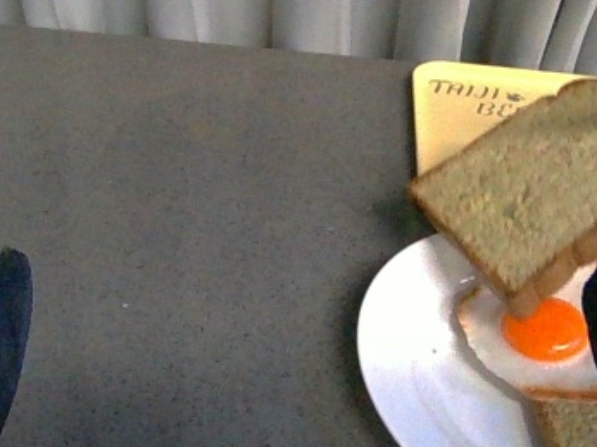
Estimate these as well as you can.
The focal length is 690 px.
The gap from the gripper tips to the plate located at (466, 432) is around 28.9 cm.
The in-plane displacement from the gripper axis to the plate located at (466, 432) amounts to 10.3 cm to the right and 23.0 cm down.
